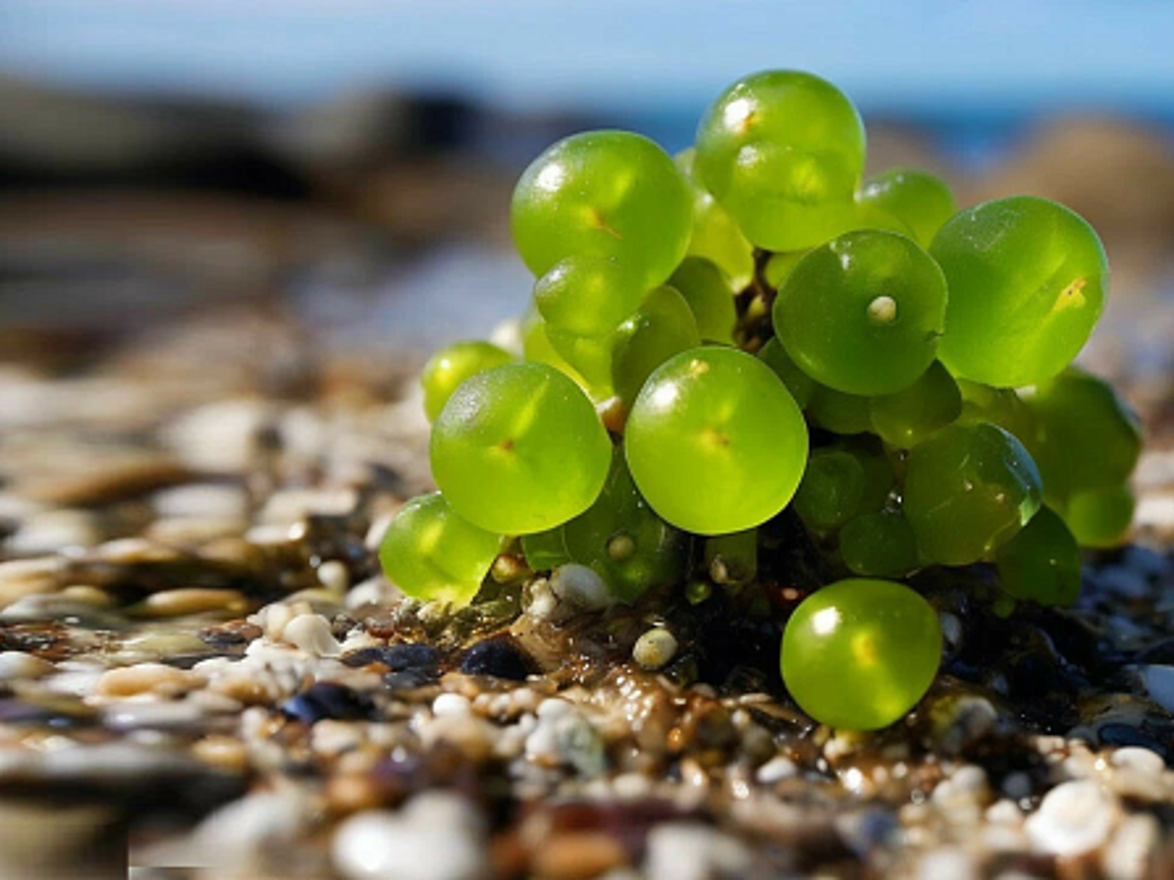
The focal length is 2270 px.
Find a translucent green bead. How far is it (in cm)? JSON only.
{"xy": [1017, 290], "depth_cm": 11.3}
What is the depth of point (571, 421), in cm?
11.1
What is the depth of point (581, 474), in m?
0.111
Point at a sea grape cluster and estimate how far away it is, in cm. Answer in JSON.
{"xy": [781, 387], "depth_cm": 10.9}
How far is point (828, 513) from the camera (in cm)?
11.6
